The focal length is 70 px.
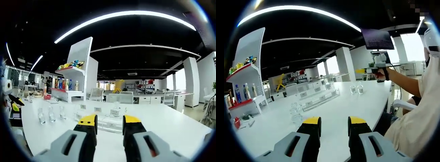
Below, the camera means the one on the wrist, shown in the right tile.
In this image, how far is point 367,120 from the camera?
0.222 meters

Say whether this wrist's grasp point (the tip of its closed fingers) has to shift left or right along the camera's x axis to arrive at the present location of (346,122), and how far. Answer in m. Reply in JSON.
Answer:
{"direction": "right", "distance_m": 0.053}

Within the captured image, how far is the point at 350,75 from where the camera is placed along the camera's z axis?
4.683 metres

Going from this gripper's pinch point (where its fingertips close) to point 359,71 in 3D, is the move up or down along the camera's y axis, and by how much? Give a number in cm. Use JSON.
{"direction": "up", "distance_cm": 11.3}

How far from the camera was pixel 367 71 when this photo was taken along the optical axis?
371 mm

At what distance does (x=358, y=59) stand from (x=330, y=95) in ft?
17.222

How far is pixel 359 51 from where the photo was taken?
4.870m

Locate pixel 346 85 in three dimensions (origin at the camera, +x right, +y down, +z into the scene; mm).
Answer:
(167, 44, 942)

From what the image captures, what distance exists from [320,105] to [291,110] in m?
0.255

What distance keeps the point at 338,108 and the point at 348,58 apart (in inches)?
187.82

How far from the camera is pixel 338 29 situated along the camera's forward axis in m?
2.556

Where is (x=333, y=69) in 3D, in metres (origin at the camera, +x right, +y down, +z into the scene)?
(-0.079, -1.022, 5.572)

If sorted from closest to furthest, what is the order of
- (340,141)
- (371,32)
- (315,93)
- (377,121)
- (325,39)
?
(340,141), (377,121), (315,93), (371,32), (325,39)

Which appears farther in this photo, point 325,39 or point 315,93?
point 325,39

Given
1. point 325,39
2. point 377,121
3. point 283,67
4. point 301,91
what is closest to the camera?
point 377,121

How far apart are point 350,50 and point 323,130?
6041 mm

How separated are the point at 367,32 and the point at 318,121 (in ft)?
3.774

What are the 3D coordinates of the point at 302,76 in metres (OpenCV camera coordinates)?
(-2.558, -0.474, 5.391)

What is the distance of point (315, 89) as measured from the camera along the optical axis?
537 millimetres

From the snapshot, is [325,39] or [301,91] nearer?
[301,91]

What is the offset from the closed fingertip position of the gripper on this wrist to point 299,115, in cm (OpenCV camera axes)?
(-11.1, 5.7, 6.7)

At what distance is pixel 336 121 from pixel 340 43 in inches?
172.60

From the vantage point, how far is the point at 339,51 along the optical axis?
468.5 cm

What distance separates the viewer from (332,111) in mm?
359

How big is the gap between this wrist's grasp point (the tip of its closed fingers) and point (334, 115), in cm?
23.0

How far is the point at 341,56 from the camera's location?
469.1cm

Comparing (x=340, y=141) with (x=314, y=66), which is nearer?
(x=340, y=141)
